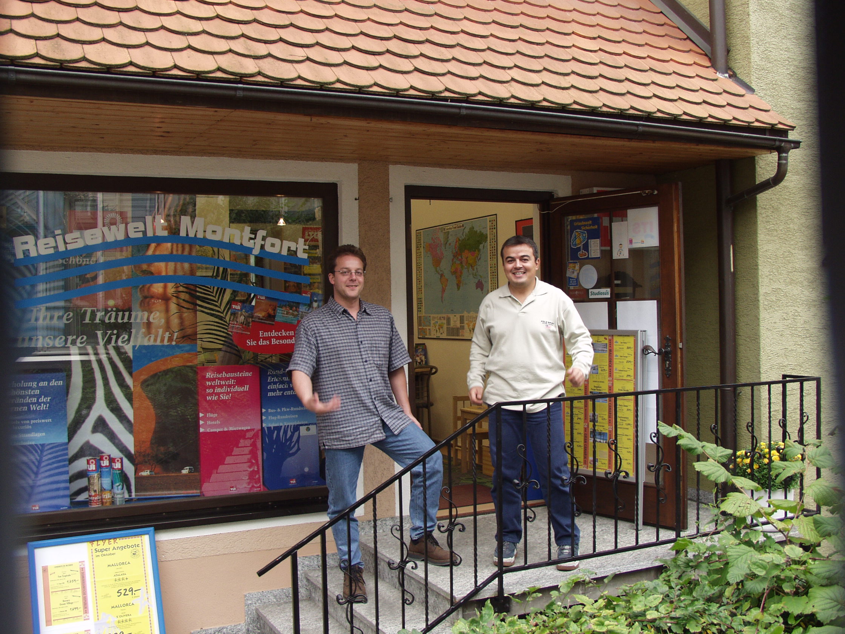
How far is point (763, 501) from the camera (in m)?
4.92
